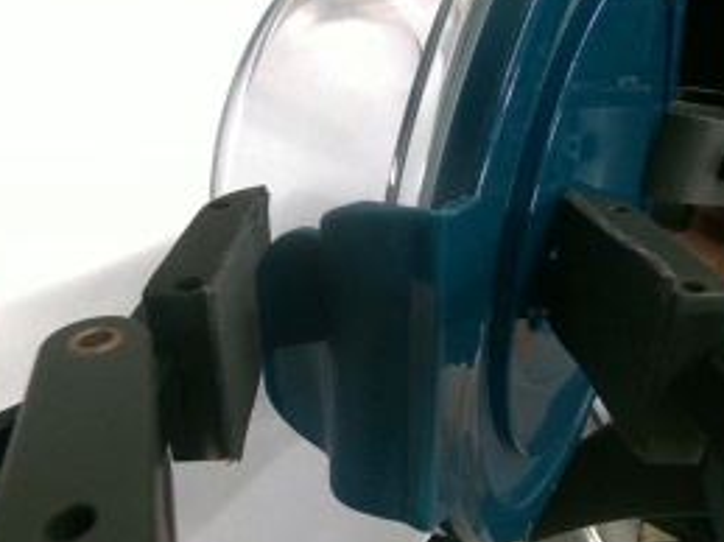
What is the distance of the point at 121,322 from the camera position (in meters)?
0.079

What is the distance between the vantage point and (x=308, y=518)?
0.194 meters

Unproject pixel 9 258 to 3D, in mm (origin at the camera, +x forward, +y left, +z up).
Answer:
(159, 92, 3)

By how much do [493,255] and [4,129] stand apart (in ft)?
0.483

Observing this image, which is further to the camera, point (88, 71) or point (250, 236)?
point (88, 71)

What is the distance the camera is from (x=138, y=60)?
21.6 cm

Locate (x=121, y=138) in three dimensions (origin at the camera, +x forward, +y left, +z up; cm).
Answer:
(19.8, 7.8, 4.3)

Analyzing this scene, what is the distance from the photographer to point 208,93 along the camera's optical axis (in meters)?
0.234

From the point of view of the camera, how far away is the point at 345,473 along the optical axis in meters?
0.100

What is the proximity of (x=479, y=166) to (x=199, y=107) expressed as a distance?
0.166 metres

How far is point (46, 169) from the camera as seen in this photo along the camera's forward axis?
176 mm

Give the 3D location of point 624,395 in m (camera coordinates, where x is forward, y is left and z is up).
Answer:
(0.089, -0.039, -0.018)

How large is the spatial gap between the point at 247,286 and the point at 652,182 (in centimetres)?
12.8

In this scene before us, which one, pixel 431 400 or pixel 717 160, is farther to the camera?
pixel 717 160

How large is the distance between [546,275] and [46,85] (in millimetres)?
161

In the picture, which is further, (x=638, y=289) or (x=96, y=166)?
(x=96, y=166)

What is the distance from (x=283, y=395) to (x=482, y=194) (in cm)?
5.2

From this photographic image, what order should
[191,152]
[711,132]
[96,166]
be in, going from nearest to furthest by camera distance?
[711,132] < [96,166] < [191,152]

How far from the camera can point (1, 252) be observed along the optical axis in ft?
0.520

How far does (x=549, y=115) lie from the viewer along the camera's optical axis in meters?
0.096

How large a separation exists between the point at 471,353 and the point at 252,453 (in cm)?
11.3

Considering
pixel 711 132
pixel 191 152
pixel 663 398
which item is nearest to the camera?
pixel 663 398

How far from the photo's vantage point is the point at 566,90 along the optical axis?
0.097 m
